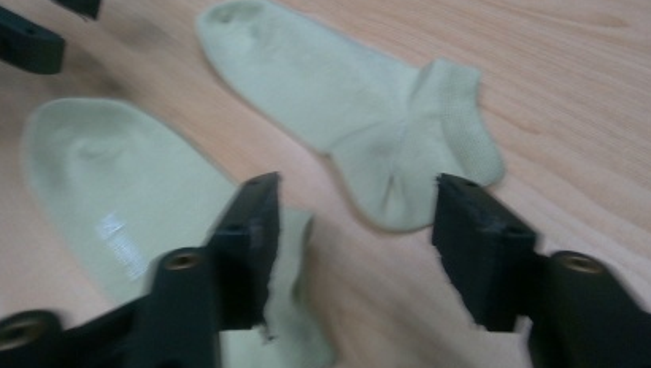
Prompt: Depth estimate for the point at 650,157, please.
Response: 6.3 inches

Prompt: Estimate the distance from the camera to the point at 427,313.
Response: 5.5 inches

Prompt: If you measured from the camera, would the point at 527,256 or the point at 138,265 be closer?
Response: the point at 527,256

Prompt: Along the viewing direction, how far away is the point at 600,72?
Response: 7.2 inches

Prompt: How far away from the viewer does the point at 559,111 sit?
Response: 6.9 inches

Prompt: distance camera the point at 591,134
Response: 6.6 inches

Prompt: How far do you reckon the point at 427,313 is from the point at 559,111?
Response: 4.8 inches

